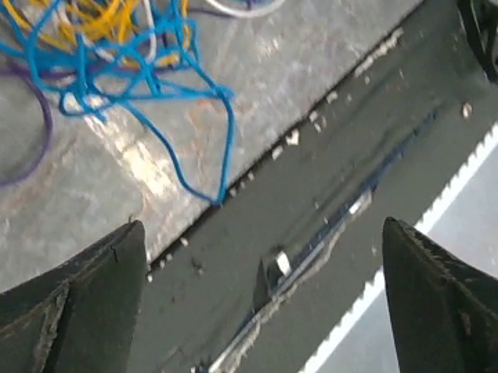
| sideways offset of the rail near 331,194 from fingertips | right 3.6 cm |
| forward distance from the jaw tips along the gripper's axis to the rail near 331,194 | 9.6 cm |
